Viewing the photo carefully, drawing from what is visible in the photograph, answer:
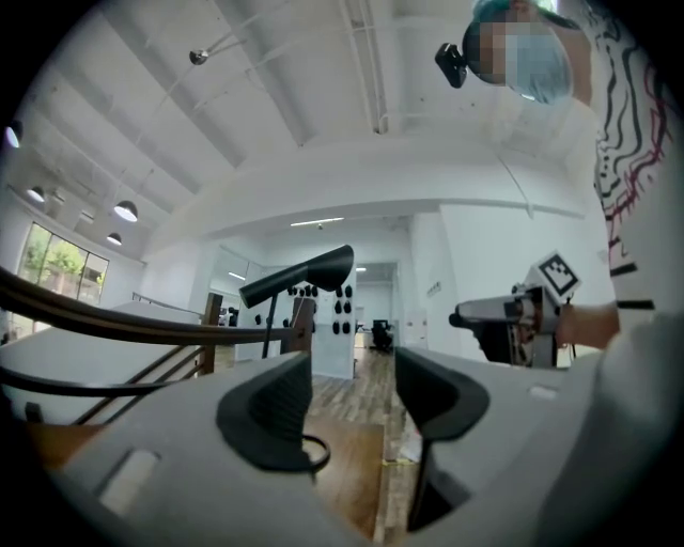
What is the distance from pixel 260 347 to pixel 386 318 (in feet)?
13.42

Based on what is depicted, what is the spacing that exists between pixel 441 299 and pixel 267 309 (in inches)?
140.97

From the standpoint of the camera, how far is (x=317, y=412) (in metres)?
1.46

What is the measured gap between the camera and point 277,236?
4.13m

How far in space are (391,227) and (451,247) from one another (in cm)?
238.6

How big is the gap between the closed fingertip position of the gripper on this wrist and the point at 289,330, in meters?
1.15

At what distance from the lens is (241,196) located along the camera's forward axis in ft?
6.90

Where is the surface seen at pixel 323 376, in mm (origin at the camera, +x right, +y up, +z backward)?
(-488, -2053, -2741)

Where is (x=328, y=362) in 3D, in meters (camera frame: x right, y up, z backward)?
(-0.391, -1.814, -2.873)

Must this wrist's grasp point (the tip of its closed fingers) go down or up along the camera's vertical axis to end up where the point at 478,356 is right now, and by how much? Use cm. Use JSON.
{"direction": "down", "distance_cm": 58.6}

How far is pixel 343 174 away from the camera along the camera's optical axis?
167.8 cm

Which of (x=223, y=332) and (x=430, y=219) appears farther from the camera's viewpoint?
(x=430, y=219)

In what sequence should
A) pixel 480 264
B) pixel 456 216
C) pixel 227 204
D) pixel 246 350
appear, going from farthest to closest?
pixel 246 350
pixel 227 204
pixel 456 216
pixel 480 264

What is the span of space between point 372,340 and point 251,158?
6327 millimetres

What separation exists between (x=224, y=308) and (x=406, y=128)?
610.4 centimetres

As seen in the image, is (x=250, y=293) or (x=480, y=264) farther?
(x=480, y=264)

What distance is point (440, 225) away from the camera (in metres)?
1.42

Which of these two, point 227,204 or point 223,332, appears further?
point 227,204

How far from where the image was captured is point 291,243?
3.96 meters

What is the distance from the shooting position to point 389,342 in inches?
211.56

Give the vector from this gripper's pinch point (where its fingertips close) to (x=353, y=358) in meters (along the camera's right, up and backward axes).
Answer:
(0.077, -1.629, -2.715)

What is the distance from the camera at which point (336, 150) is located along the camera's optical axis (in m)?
1.89

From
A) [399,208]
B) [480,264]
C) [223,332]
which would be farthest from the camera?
[399,208]

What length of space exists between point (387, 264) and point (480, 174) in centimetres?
256.7

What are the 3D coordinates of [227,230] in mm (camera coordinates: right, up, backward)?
(-1773, 580, -1990)

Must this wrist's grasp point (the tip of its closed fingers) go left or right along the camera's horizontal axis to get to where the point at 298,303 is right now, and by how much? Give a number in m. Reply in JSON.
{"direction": "left", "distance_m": 0.443}

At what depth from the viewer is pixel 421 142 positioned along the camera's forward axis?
63.36 inches
